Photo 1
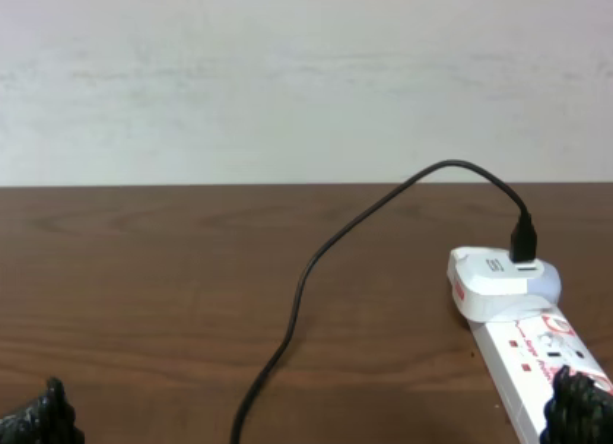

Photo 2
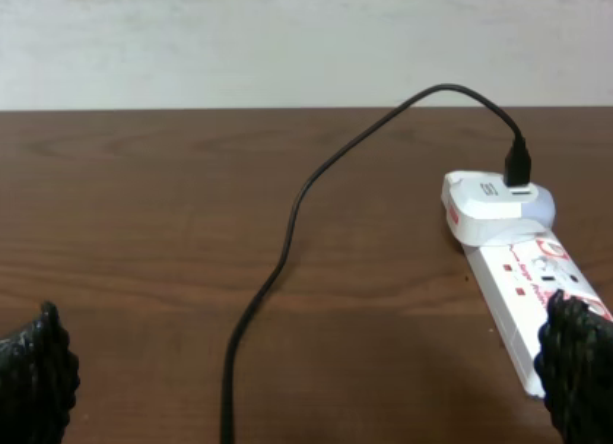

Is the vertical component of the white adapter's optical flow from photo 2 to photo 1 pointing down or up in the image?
Down
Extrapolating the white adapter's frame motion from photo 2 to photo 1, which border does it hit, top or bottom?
Bottom
